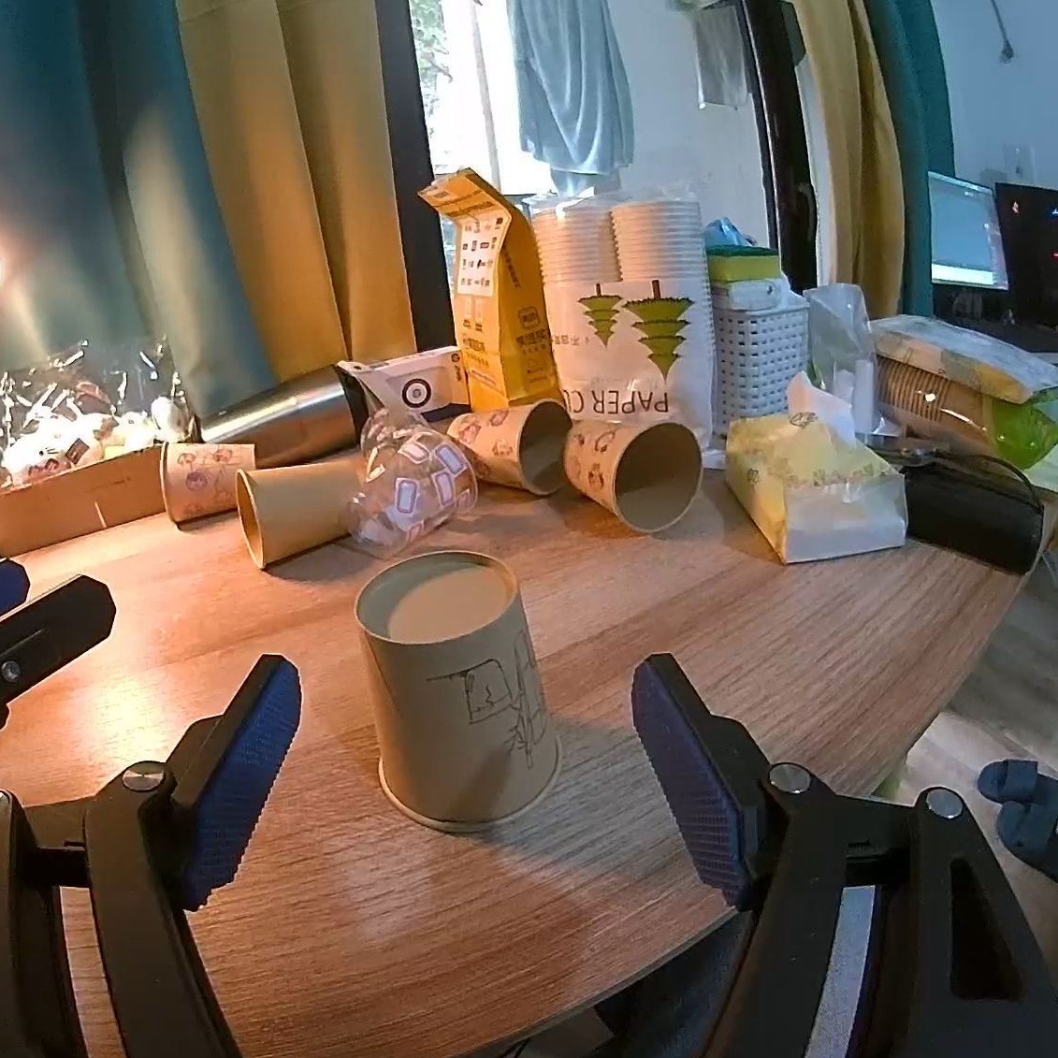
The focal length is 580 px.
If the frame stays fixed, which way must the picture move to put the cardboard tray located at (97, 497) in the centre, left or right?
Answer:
right
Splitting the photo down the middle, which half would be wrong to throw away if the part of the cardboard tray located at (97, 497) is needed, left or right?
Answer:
left
